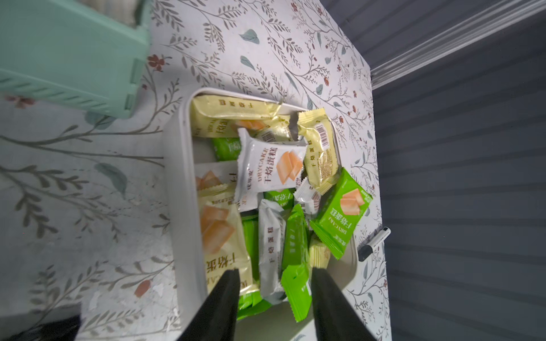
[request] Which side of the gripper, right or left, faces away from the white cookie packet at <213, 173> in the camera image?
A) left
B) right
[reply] B) right
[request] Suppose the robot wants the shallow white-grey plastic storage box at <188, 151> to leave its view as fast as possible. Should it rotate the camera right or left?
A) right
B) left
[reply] A) right
